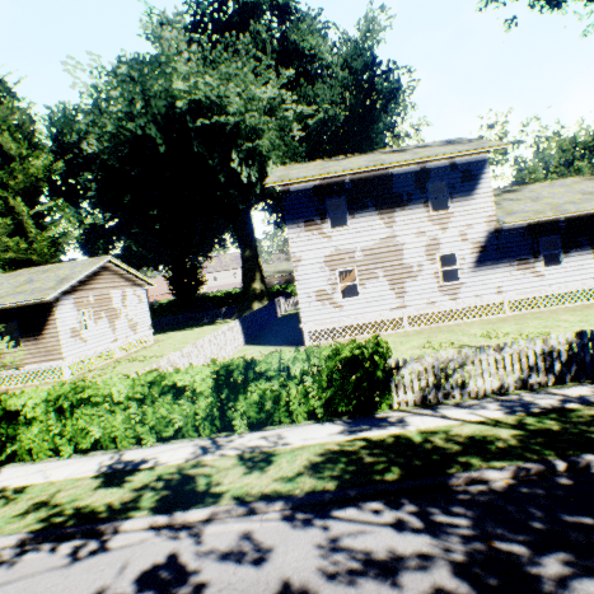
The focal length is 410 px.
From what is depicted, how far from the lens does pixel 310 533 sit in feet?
20.0

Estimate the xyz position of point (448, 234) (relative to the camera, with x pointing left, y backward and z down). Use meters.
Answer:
(-7.48, -19.34, -3.09)

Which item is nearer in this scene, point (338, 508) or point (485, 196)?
point (338, 508)

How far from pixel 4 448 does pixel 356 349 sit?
921 centimetres

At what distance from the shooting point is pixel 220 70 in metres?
29.5

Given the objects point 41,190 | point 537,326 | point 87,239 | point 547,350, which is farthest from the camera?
point 87,239

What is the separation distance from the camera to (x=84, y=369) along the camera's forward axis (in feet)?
81.2

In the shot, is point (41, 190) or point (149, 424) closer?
point (149, 424)

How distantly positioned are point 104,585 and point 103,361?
77.8ft

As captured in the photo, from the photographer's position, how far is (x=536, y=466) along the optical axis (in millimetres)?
6369

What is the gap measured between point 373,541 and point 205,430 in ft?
19.5

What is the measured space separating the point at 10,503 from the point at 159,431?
305 centimetres

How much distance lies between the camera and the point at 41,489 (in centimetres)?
925

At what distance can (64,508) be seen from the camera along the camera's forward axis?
8180 mm

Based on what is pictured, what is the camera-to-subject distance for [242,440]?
9.80 m

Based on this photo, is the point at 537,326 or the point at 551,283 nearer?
the point at 537,326

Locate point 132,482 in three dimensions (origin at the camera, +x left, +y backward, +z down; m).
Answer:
(3.28, -8.69, 3.74)

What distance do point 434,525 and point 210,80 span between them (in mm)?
30926

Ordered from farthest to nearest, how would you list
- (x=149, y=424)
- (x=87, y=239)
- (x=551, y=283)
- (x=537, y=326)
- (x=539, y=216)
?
1. (x=87, y=239)
2. (x=551, y=283)
3. (x=539, y=216)
4. (x=537, y=326)
5. (x=149, y=424)

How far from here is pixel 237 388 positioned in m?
10.4

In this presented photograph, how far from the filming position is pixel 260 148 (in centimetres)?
2997

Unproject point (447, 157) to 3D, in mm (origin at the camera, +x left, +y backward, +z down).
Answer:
(-6906, -17918, -6435)

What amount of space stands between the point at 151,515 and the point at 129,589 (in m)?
1.55
